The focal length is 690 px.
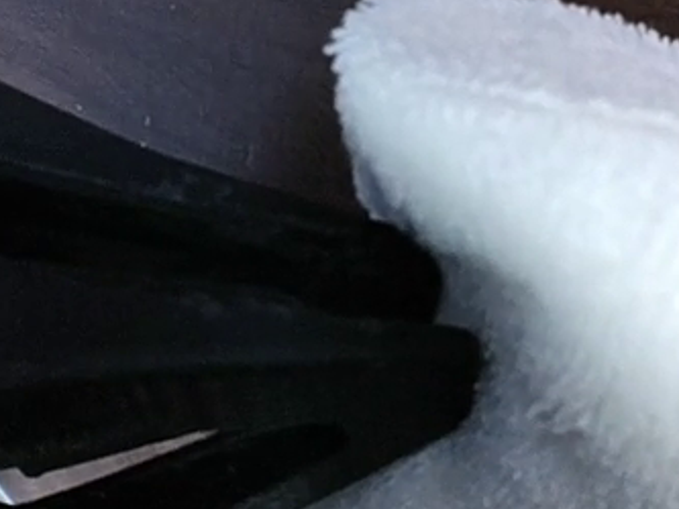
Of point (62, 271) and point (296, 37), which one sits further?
point (296, 37)

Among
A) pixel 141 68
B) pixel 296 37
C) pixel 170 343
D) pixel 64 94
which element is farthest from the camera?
pixel 64 94

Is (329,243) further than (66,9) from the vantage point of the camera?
No

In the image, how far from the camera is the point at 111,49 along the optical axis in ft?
0.482

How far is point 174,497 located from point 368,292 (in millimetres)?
32

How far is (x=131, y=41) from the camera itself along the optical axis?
0.141 metres

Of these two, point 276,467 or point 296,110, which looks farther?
point 296,110

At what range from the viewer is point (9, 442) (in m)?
0.049

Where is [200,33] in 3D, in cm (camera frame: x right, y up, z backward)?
(-2.8, 4.2, -12.7)

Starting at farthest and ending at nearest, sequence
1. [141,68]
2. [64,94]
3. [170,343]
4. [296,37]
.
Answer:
1. [64,94]
2. [141,68]
3. [296,37]
4. [170,343]

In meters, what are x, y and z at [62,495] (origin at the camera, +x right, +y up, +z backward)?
(-0.035, -0.030, -0.078)

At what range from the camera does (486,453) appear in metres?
0.071

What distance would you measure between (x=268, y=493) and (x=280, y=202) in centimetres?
3.1

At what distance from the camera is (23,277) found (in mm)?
54

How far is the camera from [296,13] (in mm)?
111

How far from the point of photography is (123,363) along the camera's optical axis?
0.170 ft

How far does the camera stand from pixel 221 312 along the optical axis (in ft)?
0.194

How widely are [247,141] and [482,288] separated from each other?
7.1 cm

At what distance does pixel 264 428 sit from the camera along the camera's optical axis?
61 mm

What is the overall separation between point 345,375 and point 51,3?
14.5 cm

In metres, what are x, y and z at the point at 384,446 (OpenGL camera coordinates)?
(0.004, -0.020, -0.072)

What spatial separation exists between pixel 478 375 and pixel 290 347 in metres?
0.022
